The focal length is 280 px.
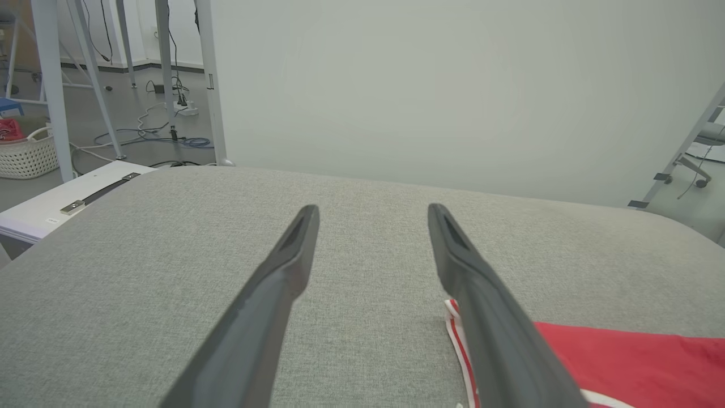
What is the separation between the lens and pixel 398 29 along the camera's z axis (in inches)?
22.33

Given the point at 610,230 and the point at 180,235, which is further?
the point at 610,230

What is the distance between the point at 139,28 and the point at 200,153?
2050 mm

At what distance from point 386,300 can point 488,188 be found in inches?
23.81

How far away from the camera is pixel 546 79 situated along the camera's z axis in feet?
1.999

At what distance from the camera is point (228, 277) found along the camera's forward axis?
26.5 cm

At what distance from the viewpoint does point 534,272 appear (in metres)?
0.320

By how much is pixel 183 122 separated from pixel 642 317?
6.651 feet

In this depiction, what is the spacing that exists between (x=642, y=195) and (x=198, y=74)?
124.49 inches

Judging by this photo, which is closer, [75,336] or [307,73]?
[75,336]

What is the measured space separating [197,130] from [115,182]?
95.0 centimetres

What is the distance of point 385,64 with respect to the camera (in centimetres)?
60.3

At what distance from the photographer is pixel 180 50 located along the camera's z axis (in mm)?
2444

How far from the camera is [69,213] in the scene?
1.939ft

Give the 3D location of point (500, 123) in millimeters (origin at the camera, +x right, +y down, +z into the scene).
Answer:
(336, -172, 666)

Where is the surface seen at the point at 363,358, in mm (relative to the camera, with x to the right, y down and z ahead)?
(1, 132, 218)

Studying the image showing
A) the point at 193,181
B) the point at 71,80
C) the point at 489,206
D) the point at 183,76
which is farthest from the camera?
the point at 183,76

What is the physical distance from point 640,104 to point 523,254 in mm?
614

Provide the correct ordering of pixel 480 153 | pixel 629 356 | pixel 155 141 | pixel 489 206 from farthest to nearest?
pixel 155 141 > pixel 480 153 > pixel 489 206 > pixel 629 356

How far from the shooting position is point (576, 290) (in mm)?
305

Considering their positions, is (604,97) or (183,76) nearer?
(604,97)

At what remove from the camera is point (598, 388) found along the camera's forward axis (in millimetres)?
210

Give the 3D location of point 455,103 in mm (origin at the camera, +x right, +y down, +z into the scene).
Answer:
(220, -211, 644)
